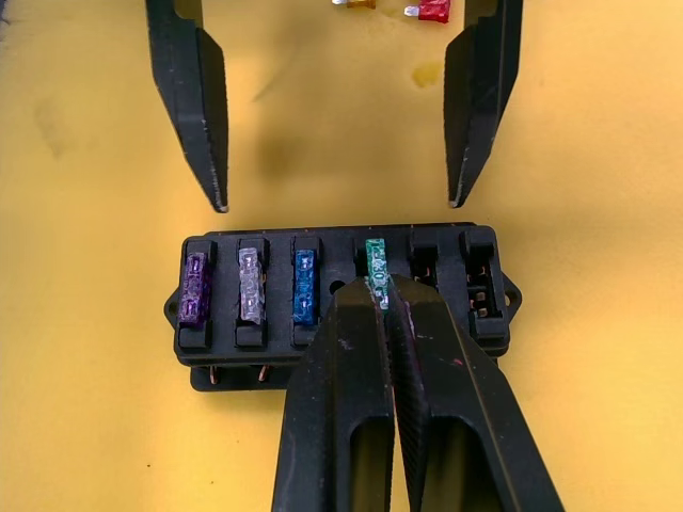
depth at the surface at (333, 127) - 0.158 m.
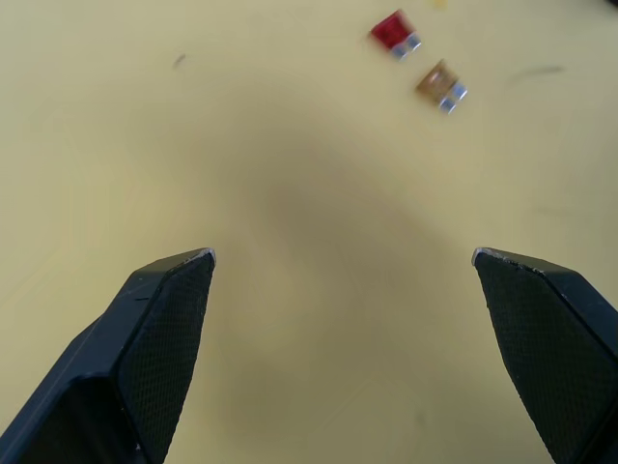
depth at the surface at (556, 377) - 0.067 m.
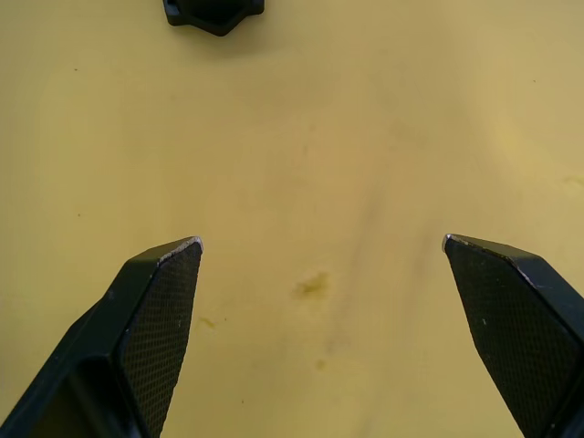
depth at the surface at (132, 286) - 0.068 m.
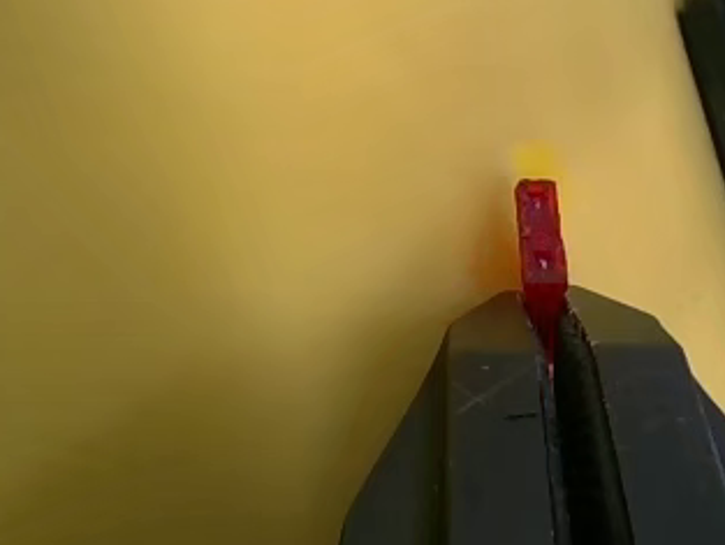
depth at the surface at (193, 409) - 0.073 m.
